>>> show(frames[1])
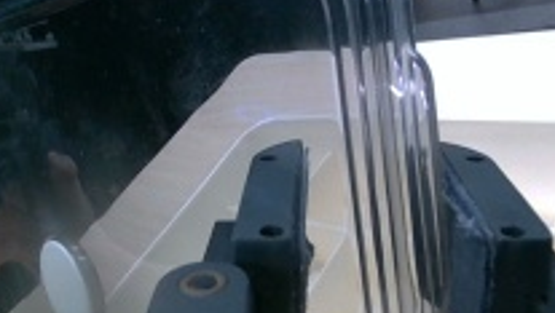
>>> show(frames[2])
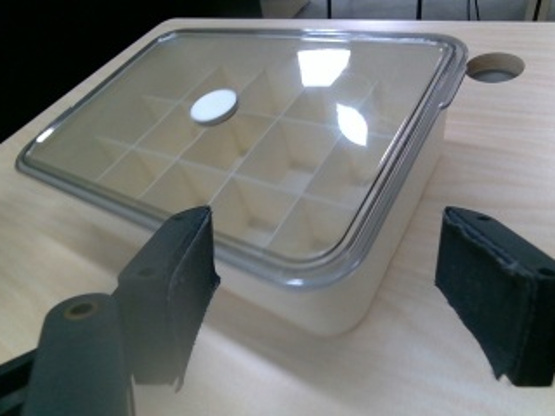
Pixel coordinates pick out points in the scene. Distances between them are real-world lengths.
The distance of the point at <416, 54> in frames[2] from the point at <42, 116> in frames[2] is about 0.52 m.
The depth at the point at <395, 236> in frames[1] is 0.09 m.
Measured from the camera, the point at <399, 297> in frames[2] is 0.23 m away.
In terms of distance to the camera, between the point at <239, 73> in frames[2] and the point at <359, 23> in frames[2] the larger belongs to the point at <359, 23> in frames[2].
